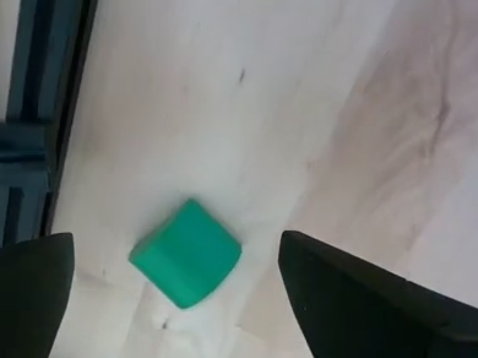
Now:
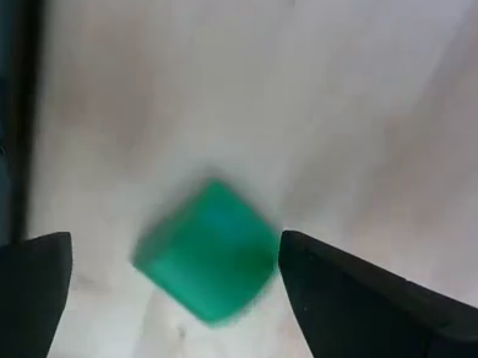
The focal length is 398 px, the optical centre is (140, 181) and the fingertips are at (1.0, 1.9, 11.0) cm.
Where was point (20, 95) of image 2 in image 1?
[59, 129]
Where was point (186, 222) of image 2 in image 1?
[169, 227]
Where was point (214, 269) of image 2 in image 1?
[189, 262]
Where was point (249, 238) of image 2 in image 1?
[214, 241]
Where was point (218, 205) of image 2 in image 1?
[193, 217]
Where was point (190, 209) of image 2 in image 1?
[172, 218]
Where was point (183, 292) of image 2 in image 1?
[166, 284]
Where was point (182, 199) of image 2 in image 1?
[167, 212]
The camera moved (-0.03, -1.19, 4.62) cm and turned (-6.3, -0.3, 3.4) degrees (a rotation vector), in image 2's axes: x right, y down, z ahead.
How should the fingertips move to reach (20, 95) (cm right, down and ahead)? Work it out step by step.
Same point in image 1: (59, 129)
Lens distortion: small
With the camera's turn undone = (59, 129) rotated by (6.3, 0.3, -3.4) degrees = (55, 89)
Shift in x = 55 - 20 = 35 px
Pixels from centre = 55 - 140 = -85 px
Depth = (focal length * move right - pixels from centre * move ahead) / shift = (398 * (-0.03) - (-85) * 4.62) / 35 = (-11.94 - (-392.7)) / 35 = 380.76 / 35 = 10.9 cm
Right of the camera = (x - centre x) * depth / focal length = (20 - 140) * 10.9 / 398 = -3.3 cm
Down from the camera = (y - centre y) * depth / focal length = (95 - 181) * 10.9 / 398 = -2.4 cm
From the fingertips = (right, down, depth) - fingertips = (-3.3, -2.4, 10.9) - (1.0, 1.9, 11.0) = (-4.3, -4.3, -0.1) cm
Between the fingers? no
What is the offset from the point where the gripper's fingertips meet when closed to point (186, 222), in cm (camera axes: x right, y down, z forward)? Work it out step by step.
Same point in image 1: (169, 227)
Lens distortion: small
With the camera's turn undone = (169, 227) rotated by (6.3, 0.3, -3.4) degrees = (172, 181)
Shift in y = 181 - 222 = -41 px
Pixels from centre = 181 - 181 = 0 px
Depth = (focal length * move down - pixels from centre * move ahead) / shift = (398 * (-1.19) - 0 * 4.62) / (-41) = (-473.62 - 0) / (-41) = -473.62 / (-41) = 11.6 cm
Right of the camera = (x - centre x) * depth / focal length = (186 - 140) * 11.6 / 398 = 1.3 cm
Down from the camera = (y - centre y) * depth / focal length = (222 - 181) * 11.6 / 398 = 1.2 cm
From the fingertips = (right, down, depth) - fingertips = (1.3, 1.2, 11.6) - (1.0, 1.9, 11.0) = (0.3, -0.7, 0.6) cm
Between the fingers? maybe
